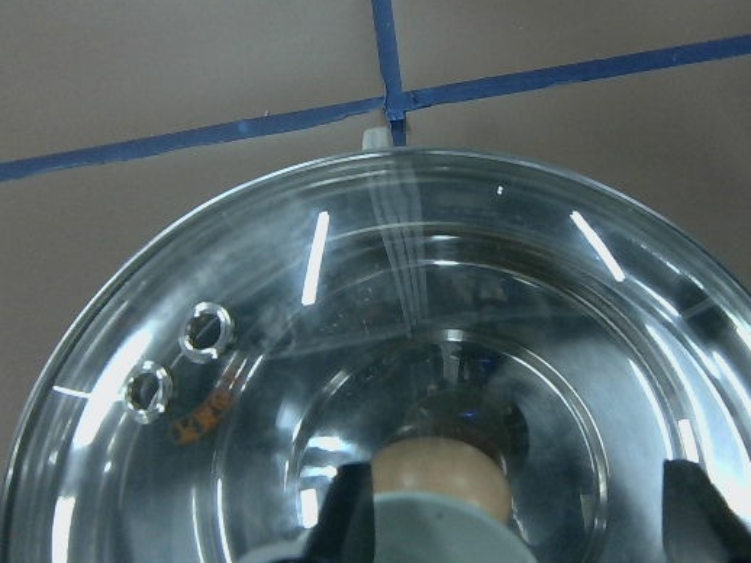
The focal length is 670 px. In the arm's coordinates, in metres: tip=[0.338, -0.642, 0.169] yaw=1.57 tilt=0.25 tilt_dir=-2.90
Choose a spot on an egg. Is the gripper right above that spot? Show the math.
Egg: at (429, 463)
Spot straight below the gripper: (516, 434)
Error right in the picture: about -0.031 m
Error up in the picture: about -0.005 m
Picture right, in the arm's axes = (cos(yaw), sin(yaw)) = (cos(1.57), sin(1.57)) = (0.001, 1.000)
Picture up, in the arm's axes = (-sin(yaw), cos(yaw)) = (-1.000, 0.001)
Move = error right * picture right + error up * picture up = -0.031 * (0.001, 1.000) + (-0.005) * (-1.000, 0.001) = (0.005, -0.031) m
Goal = tip + move = (0.338, -0.642) + (0.005, -0.031) = (0.343, -0.673) m
Distance to move = sqrt(0.005^2 + (-0.031)^2) = 0.031 m
Lined up (within 0.02 m)? 0.031 >= 0.02, so no
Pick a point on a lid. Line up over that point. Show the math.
Lid: at (582, 340)
Spot straight below the gripper: (516, 434)
Error right in the picture: about 0.026 m
Error up in the picture: about 0.038 m
Picture right, in the arm's axes = (cos(yaw), sin(yaw)) = (cos(1.57), sin(1.57)) = (0.001, 1.000)
Picture up, in the arm's axes = (-sin(yaw), cos(yaw)) = (-1.000, 0.001)
Move = error right * picture right + error up * picture up = 0.026 * (0.001, 1.000) + 0.038 * (-1.000, 0.001) = (-0.038, 0.026) m
Goal = tip + move = (0.338, -0.642) + (-0.038, 0.026) = (0.300, -0.616) m
Distance to move = sqrt((-0.038)^2 + 0.026^2) = 0.046 m
Lined up before moving (within 0.02 m)? 0.046 >= 0.02, so no
